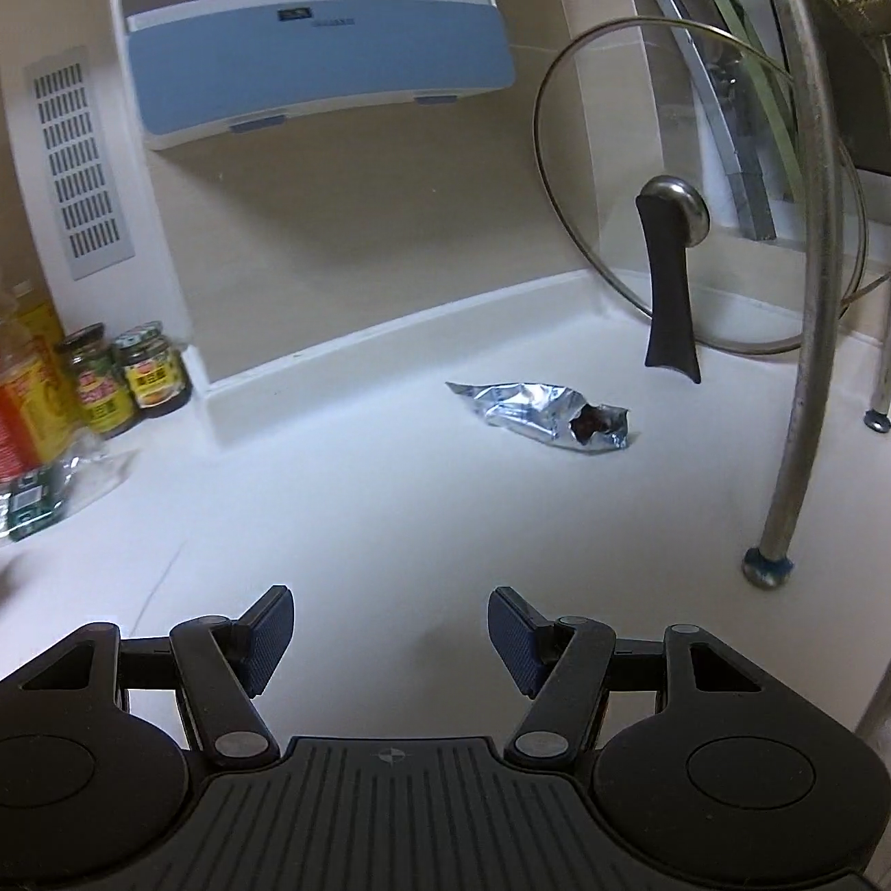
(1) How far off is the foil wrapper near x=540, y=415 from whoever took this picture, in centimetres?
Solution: It's roughly 34.5 centimetres from the lens.
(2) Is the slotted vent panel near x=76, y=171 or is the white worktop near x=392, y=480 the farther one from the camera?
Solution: I'd go with the slotted vent panel.
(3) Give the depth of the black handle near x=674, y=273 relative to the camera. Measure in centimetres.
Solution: The camera is 34.7 centimetres from the black handle near x=674, y=273.
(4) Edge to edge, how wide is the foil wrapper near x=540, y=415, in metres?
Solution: 0.041 metres, roughly.
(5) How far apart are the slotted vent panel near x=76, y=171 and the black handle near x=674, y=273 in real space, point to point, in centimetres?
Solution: Best guess: 63.9 centimetres.
